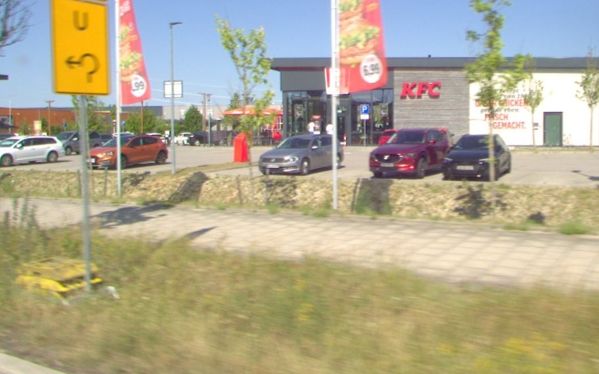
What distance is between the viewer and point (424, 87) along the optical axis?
38.8 m

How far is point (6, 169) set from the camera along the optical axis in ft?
92.1

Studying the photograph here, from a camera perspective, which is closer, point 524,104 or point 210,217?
point 210,217

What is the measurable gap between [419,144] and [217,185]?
294 inches

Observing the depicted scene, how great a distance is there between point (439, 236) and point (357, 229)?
4.21 feet

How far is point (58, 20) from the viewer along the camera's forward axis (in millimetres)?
5432

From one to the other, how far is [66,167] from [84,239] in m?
22.0

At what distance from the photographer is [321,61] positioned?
4115 cm

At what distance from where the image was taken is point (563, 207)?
13837 mm

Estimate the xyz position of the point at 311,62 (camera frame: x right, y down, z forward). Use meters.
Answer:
(0.92, -8.93, 41.42)

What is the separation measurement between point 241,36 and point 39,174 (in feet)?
48.1

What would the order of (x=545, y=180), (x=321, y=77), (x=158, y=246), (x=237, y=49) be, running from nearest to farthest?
(x=158, y=246) < (x=237, y=49) < (x=545, y=180) < (x=321, y=77)

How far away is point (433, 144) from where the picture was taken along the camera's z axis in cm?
1947

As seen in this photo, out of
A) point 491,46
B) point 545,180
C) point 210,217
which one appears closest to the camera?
point 210,217

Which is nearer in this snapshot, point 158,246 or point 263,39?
point 158,246

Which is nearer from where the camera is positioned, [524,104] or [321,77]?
[524,104]

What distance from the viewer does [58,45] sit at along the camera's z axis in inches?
215

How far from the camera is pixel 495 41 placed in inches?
455

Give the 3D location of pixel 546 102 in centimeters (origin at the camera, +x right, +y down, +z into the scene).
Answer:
(1684, -553, 3613)

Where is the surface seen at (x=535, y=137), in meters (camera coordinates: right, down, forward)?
(16.16, -3.21, 36.55)

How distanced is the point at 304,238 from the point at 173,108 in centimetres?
1670

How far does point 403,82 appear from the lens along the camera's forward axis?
39.3 meters

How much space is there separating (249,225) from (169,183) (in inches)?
538
